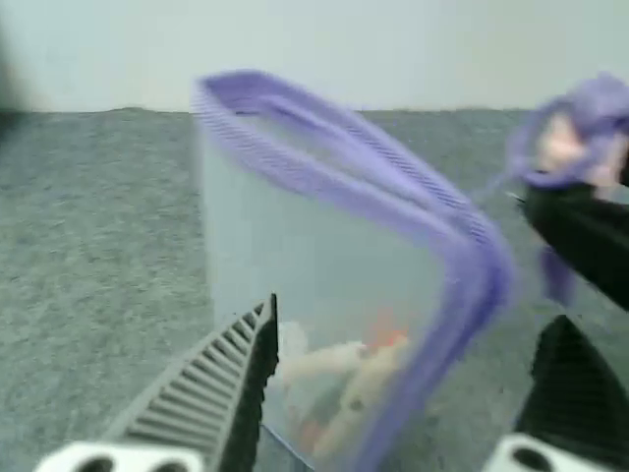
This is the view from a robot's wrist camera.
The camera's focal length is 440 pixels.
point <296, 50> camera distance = 0.480 m
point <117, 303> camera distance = 0.333 m
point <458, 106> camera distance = 0.569 m
